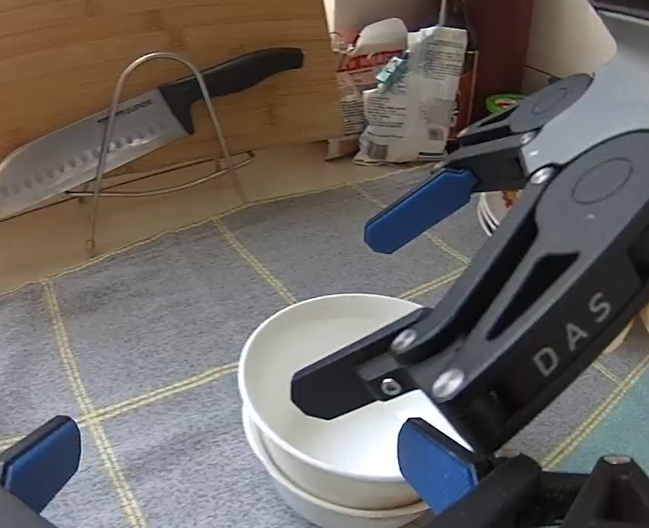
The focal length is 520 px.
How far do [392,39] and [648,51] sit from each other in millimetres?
479

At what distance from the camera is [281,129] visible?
0.460 metres

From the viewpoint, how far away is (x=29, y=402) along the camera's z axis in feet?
0.856

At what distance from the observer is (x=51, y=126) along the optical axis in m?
0.358

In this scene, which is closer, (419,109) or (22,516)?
(22,516)

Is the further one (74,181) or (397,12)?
(397,12)

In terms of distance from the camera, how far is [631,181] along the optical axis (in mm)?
101

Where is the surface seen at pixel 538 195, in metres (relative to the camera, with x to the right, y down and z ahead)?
(0.059, -0.019, 0.133)

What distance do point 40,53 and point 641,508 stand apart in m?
0.442

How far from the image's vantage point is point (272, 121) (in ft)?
1.485

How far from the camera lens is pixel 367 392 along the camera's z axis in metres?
0.145

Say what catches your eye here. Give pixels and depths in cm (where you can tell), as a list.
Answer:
- smooth plain white round bowl (276, 412)
- dark bottle (457, 13): 52.8 cm
- thin wire stand (162, 131)
- pale bamboo cutting board (134, 41): 37.9 cm

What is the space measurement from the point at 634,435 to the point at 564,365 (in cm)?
25.2

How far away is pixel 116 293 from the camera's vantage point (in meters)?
0.346

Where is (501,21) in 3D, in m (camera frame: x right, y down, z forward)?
(0.227, -0.296, 0.565)

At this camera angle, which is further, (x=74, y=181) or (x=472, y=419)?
(x=74, y=181)

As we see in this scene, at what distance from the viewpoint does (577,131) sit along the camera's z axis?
0.473 ft

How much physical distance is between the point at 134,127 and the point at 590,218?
36.5 cm
